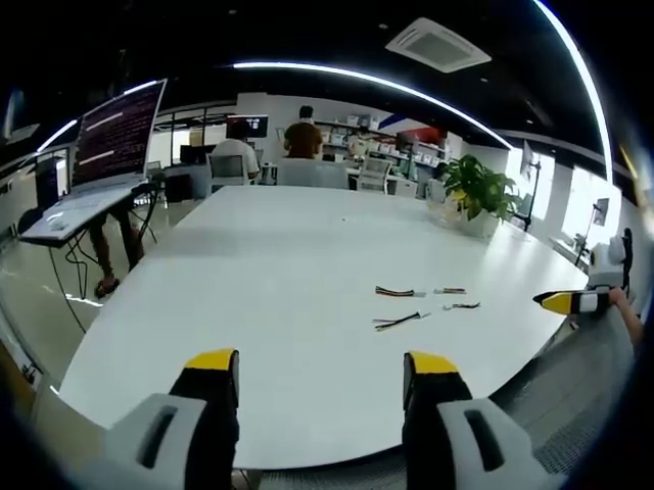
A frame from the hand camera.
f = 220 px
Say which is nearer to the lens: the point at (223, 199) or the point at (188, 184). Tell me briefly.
The point at (223, 199), it seems.

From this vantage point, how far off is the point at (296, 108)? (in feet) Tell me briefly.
I'd say 15.3 ft.

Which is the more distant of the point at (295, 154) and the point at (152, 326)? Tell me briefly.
Looks like the point at (295, 154).

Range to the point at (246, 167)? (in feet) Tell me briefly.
6.6 ft or so.

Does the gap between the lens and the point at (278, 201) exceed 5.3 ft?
no

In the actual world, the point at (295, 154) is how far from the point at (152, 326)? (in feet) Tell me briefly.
About 8.3 ft, straight-line.

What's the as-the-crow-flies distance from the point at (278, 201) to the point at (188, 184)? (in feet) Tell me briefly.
Estimated: 13.3 ft.

